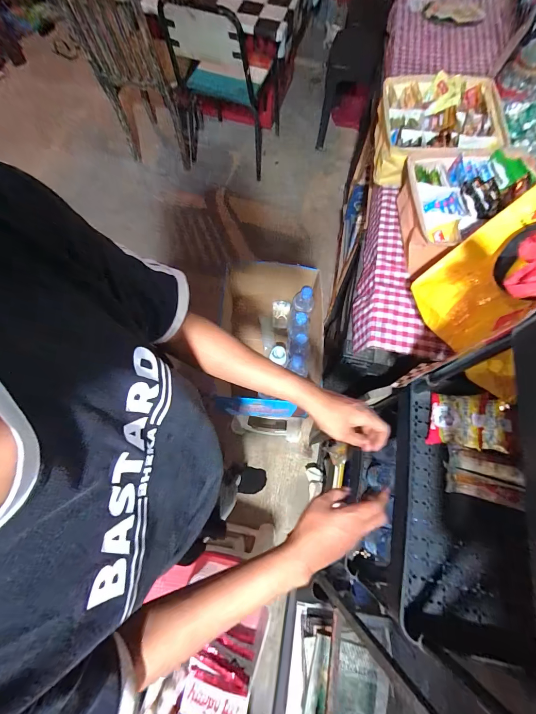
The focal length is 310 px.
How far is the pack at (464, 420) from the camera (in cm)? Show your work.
Edges: (430, 416), (512, 426)
Real span ≈ 15.3 cm
Apparent span = √((512 − 430)² + (426 − 416)²) = 83 px
Distance = focal length × real span / apparent span = 310 × 15.3 / 83 = 57.1 cm
